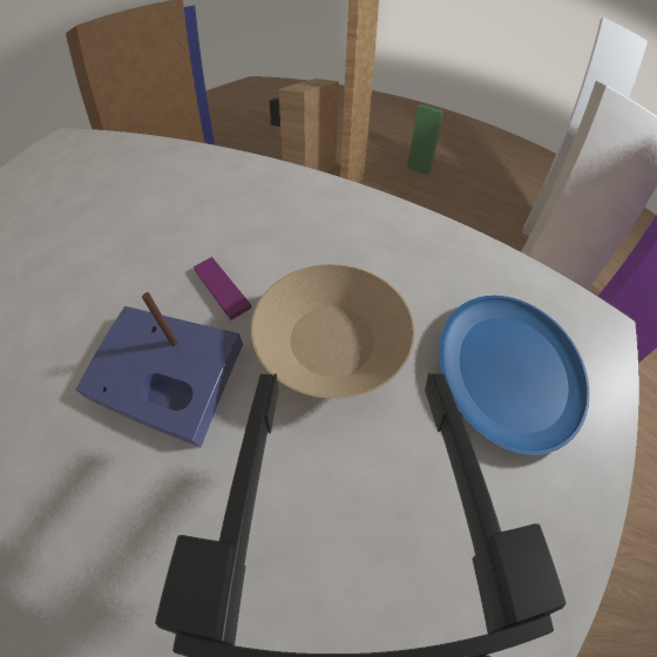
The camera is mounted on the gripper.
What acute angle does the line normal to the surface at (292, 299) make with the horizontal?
About 50 deg
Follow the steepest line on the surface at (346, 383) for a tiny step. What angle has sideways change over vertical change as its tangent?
About 50 deg
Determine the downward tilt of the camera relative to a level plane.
About 55 deg
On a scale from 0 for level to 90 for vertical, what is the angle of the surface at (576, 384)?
About 21 deg
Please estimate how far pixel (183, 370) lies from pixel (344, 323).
About 0.128 meters
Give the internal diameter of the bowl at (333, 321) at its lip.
About 0.114 meters
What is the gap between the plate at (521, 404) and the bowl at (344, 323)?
About 0.031 meters
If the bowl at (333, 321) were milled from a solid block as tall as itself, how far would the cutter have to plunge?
About 0.022 meters
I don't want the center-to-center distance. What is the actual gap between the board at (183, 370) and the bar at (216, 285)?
About 0.020 meters
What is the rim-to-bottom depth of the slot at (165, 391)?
About 0.013 meters
